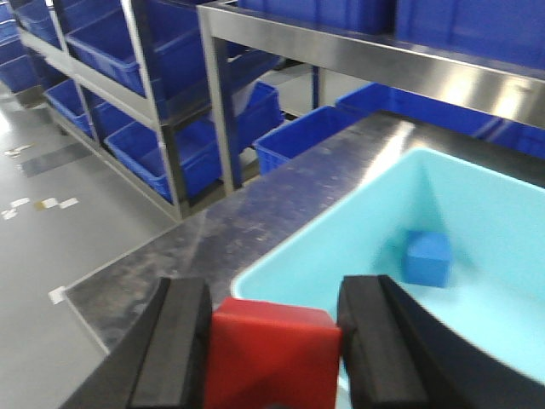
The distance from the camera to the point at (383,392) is 7.3 centimeters.
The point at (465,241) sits 40.8 centimeters from the camera.
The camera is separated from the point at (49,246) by 159.5 centimeters.
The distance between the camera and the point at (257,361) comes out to 10.4 centimeters.
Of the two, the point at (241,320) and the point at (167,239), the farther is the point at (167,239).
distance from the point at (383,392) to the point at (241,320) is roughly 4.0 centimeters
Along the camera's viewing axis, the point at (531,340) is 34.2 centimeters out.
